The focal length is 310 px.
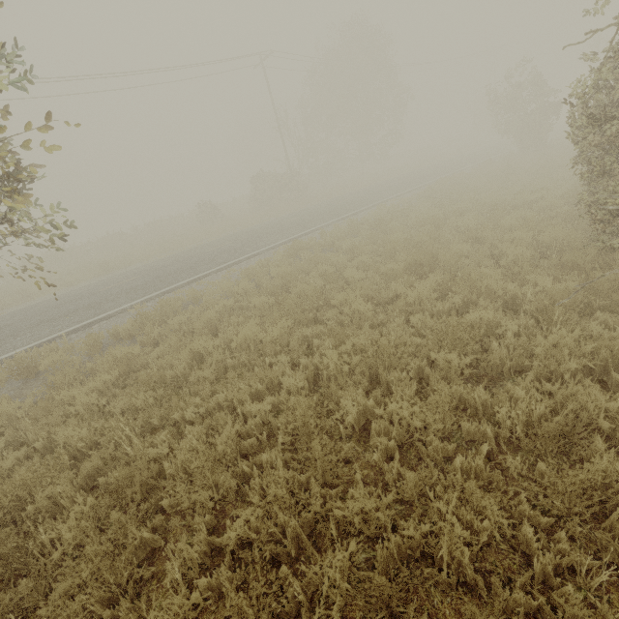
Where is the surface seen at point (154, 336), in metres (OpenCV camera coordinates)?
(-3.94, 0.68, 7.86)

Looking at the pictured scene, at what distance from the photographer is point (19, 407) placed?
21.4ft

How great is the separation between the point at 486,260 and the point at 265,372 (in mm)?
5942

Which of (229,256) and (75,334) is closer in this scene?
(75,334)

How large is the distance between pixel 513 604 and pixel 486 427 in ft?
5.20

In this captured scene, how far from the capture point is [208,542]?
3.18 m

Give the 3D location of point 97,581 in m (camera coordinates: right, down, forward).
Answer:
(-2.01, 2.58, 2.93)

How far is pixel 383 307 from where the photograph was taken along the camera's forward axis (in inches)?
283

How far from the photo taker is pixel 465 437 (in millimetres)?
3650

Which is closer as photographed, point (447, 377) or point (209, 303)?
point (447, 377)

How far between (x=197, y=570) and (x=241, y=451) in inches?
54.4

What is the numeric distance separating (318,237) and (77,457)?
11882 mm

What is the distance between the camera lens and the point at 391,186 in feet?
76.3

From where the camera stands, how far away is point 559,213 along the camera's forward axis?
934 centimetres

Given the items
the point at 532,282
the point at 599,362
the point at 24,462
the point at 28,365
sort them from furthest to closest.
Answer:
1. the point at 28,365
2. the point at 532,282
3. the point at 24,462
4. the point at 599,362

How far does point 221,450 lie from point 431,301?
4.60 m

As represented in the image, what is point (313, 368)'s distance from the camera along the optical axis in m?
5.49

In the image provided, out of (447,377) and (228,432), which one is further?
(447,377)

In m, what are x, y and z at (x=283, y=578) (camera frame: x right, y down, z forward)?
(-0.22, 2.32, 2.66)

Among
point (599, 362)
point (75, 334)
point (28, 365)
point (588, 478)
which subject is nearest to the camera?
point (588, 478)

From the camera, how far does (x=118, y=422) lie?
193 inches
